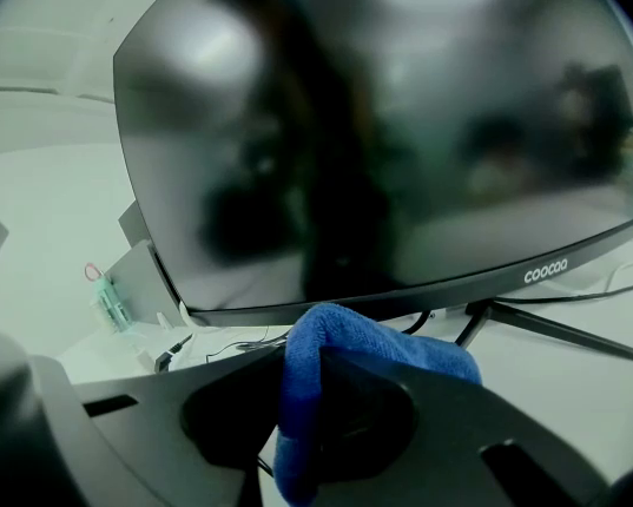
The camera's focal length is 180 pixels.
How far is it from the cloth at x=303, y=367 over to the spot at pixel x=383, y=175? Tell me briefly.

~4.4 inches

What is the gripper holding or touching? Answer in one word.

Cloth

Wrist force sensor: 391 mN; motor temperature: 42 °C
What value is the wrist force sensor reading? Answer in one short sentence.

The wrist force sensor reads 391 mN.

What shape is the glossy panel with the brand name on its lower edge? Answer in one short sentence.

It is a rectangle with a slightly curved lower edge.

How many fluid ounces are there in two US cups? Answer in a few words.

16 fluid ounces

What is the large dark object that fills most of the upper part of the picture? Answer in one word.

Monitor

